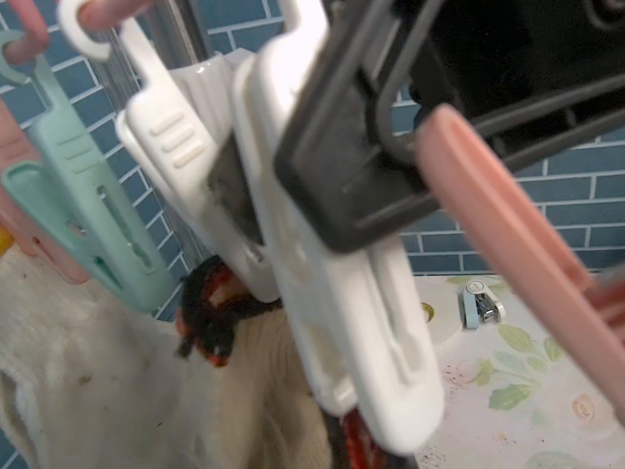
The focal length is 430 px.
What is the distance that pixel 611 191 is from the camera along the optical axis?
21.72 inches

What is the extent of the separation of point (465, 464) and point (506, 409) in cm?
7.5

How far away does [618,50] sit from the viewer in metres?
0.065

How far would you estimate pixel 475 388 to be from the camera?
0.490 meters

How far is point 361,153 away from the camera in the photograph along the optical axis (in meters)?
0.059

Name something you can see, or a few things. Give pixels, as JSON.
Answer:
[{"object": "cream glove", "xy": [286, 438]}, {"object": "white clip", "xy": [352, 330]}, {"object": "yellow-cuffed glove", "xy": [71, 397]}]

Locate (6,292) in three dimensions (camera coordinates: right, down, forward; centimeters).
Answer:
(-11.3, 2.0, 18.4)

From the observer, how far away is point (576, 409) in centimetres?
43.6

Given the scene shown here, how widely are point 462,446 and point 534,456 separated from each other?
0.233ft

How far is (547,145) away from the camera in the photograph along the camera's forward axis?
6.7 cm

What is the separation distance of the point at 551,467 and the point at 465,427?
0.289ft

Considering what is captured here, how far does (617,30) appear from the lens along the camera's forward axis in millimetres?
64

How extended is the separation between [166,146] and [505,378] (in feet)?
1.638

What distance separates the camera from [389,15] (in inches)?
2.27

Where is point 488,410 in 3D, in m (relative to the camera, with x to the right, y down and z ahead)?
(0.196, 0.181, 0.466)
